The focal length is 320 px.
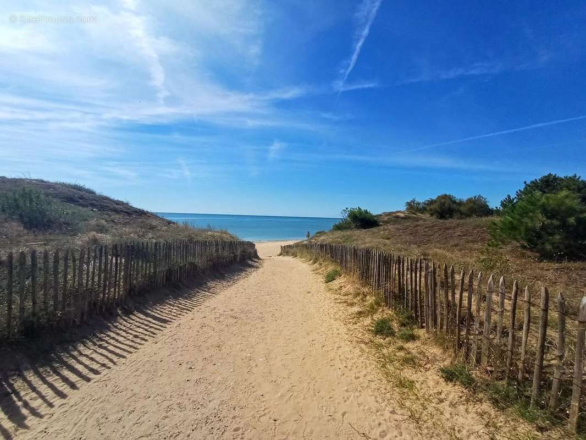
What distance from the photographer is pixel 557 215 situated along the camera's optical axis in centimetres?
1016

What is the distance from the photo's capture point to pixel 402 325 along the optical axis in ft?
20.0

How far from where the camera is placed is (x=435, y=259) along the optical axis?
1034 cm

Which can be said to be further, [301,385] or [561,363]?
[301,385]

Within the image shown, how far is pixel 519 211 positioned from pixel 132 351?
12.3 meters

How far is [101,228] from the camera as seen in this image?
550 inches

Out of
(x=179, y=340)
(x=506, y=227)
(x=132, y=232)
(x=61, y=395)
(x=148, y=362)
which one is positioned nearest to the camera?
(x=61, y=395)

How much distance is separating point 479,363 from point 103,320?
6.52m

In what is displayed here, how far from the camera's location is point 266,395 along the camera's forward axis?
4148mm

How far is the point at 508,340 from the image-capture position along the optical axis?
3.80m

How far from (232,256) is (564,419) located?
14973 millimetres

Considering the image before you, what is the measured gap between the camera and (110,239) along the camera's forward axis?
1102 centimetres

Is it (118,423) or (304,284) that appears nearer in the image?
(118,423)

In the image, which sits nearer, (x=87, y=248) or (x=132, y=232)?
(x=87, y=248)

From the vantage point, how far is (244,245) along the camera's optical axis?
821 inches

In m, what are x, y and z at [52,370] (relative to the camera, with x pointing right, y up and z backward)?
(-3.36, -2.11, -4.46)

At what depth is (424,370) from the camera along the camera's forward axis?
4.54 meters

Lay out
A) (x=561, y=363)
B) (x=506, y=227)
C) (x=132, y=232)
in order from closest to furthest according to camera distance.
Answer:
(x=561, y=363) < (x=506, y=227) < (x=132, y=232)

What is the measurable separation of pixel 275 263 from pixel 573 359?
18302 mm

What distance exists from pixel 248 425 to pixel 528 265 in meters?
9.33

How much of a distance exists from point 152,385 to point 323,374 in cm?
237

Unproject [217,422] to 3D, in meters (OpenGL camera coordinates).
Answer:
(-0.83, -2.25, -3.54)

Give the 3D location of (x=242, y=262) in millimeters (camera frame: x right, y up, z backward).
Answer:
(-3005, -2512, -19078)
